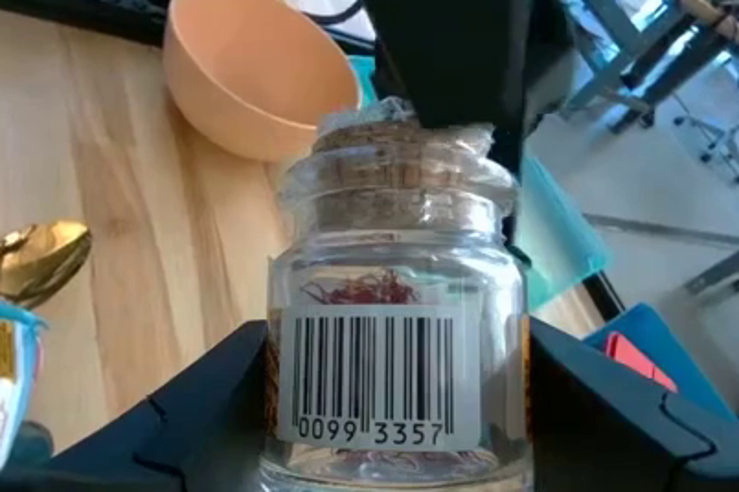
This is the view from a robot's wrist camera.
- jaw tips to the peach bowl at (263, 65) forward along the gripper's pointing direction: 41.1 cm
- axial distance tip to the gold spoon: 17.4 cm
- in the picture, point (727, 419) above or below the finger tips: below
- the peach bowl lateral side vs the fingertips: left
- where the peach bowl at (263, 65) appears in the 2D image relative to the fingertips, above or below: above
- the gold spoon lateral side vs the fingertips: left
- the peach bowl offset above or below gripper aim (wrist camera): 2.4 cm up
